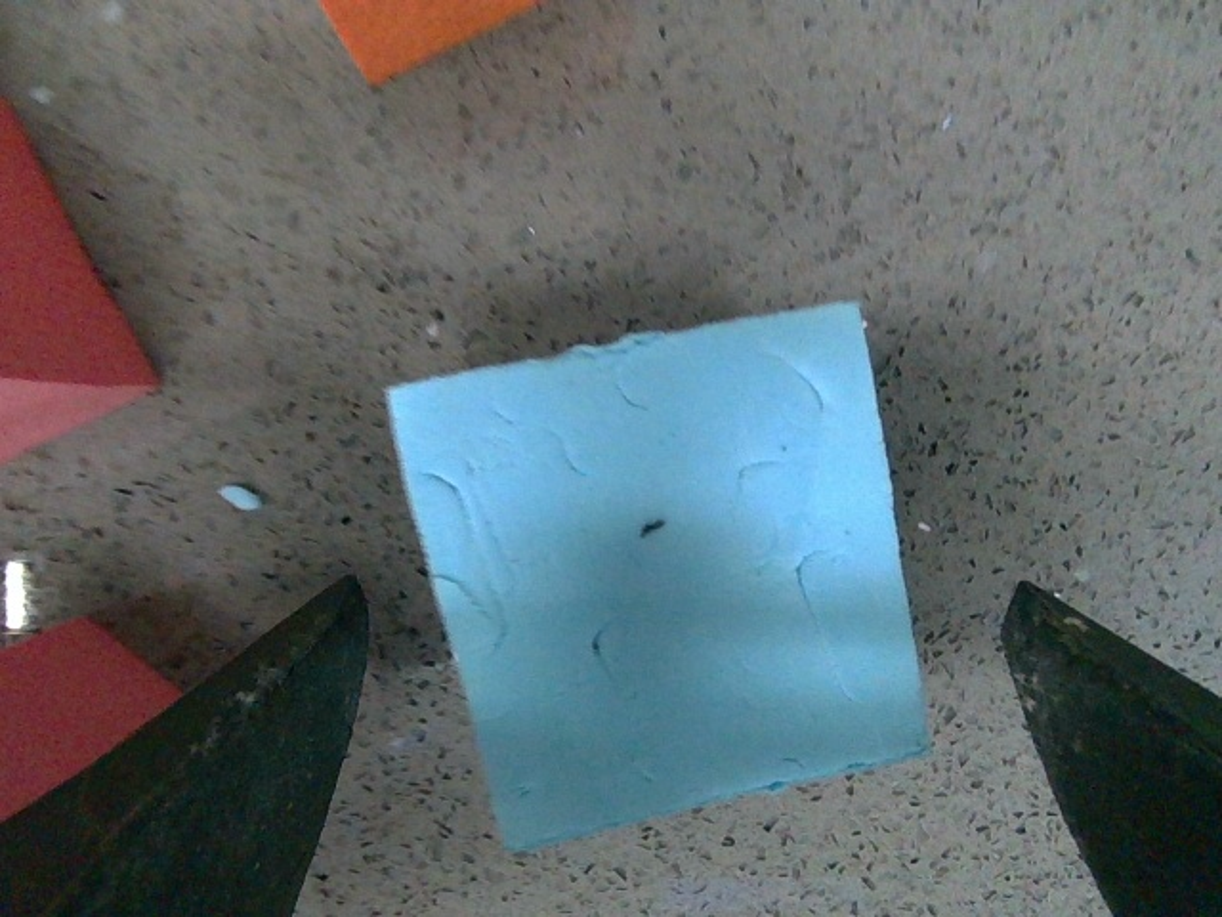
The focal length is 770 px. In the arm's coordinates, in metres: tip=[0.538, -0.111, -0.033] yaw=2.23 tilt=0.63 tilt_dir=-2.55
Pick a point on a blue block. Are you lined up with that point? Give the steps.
Blue block: at (659, 562)
Spot straight below the gripper: (686, 608)
Error right in the image: about -0.005 m
Error up in the image: about 0.006 m
Image right, in the arm's axes = (cos(yaw), sin(yaw)) = (cos(2.23), sin(2.23)) = (-0.612, 0.790)
Image up, in the arm's axes = (-sin(yaw), cos(yaw)) = (-0.790, -0.612)
Move = error right * image right + error up * image up = -0.005 * (-0.612, 0.790) + 0.006 * (-0.790, -0.612) = (-0.002, -0.008) m
New position = tip + move = (0.538, -0.111) + (-0.002, -0.008) = (0.536, -0.119) m
Length of the move = sqrt((-0.002)^2 + (-0.008)^2) = 0.008 m
Lined up (within 0.02 m)? 0.008 < 0.02, so yes
